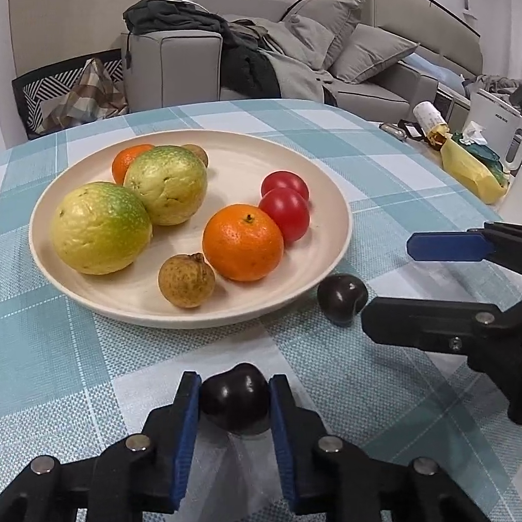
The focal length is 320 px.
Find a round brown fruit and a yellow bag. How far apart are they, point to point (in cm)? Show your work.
Round brown fruit: pixel (186, 278), depth: about 13.6 cm
Yellow bag: pixel (459, 164), depth: about 46.0 cm
Offset in the image plane: about 52.7 cm
Depth offset = 46.0 - 13.6 = 32.4 cm
Distance = sqrt(offset in the image plane^2 + depth offset^2) = sqrt(52.7^2 + 32.4^2) = 61.9 cm
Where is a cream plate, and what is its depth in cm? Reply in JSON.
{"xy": [129, 296], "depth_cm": 15.6}
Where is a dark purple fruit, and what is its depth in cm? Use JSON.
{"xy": [341, 294], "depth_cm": 14.4}
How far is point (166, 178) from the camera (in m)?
0.16
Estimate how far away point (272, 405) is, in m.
0.11
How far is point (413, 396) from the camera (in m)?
0.13
